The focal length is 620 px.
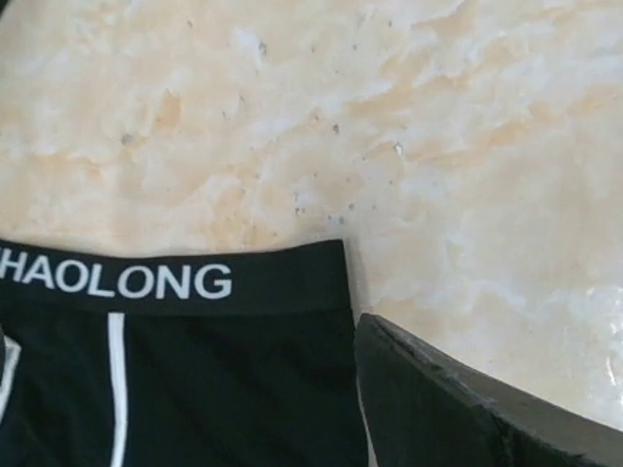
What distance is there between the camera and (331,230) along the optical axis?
0.955ft

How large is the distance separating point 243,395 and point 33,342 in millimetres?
123

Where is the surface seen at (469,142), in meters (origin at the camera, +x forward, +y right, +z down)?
(0.281, 0.065, -0.038)

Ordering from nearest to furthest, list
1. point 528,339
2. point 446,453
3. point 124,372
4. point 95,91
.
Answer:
point 446,453 → point 528,339 → point 124,372 → point 95,91

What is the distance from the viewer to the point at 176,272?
0.30m

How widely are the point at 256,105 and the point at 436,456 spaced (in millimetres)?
229

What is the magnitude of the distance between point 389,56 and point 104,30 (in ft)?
0.51

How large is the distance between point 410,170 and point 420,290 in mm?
53

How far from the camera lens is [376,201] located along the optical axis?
288 mm

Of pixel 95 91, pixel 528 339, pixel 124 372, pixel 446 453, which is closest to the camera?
pixel 446 453

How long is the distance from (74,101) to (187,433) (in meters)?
0.19

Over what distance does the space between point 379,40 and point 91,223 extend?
0.17m

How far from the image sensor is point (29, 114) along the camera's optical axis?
0.34 meters

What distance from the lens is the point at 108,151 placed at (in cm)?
32.3

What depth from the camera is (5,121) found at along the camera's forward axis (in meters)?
0.34

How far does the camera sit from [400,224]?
0.28 meters

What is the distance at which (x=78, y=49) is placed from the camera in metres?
0.33

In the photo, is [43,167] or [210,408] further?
[43,167]

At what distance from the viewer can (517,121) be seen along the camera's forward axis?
278 mm

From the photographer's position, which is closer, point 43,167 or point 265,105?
point 265,105

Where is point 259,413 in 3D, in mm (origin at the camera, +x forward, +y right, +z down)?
(281, -24, 81)

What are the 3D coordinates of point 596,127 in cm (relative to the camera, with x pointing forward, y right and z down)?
(27.1, 11.1, -4.2)

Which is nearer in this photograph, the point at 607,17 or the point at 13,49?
the point at 607,17
